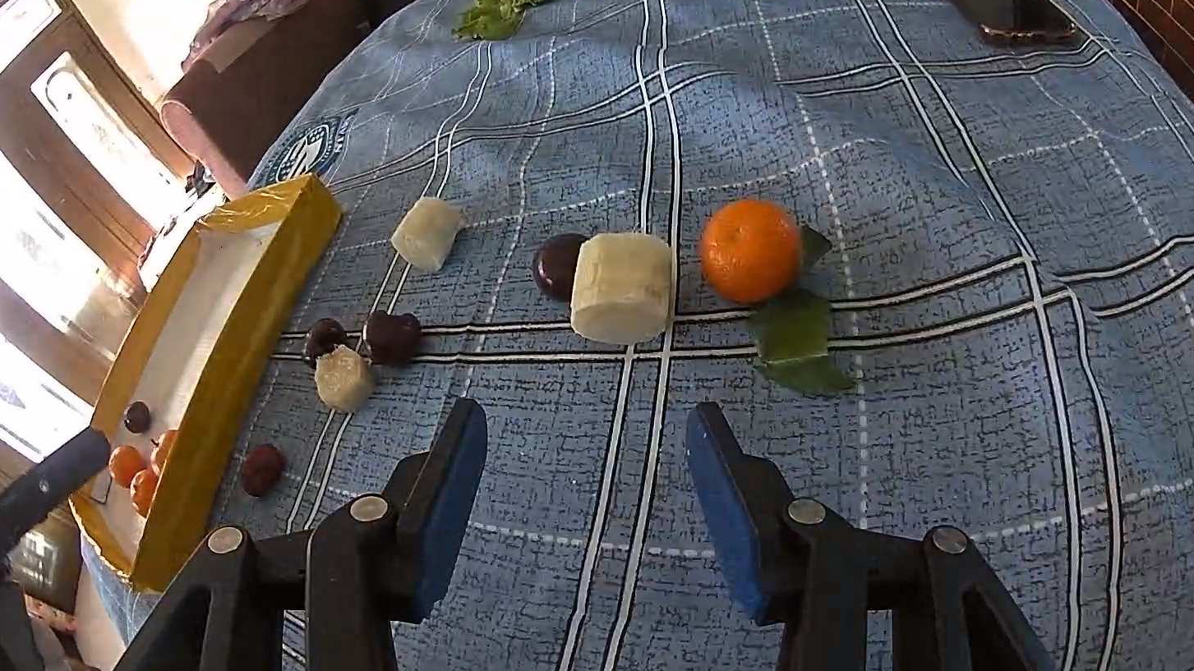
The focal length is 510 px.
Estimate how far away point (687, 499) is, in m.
0.148
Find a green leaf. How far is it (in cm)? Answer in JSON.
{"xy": [817, 375], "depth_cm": 14.4}
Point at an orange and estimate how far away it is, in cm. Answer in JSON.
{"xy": [753, 238], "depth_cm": 16.2}
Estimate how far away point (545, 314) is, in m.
0.219
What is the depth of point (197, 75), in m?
1.030
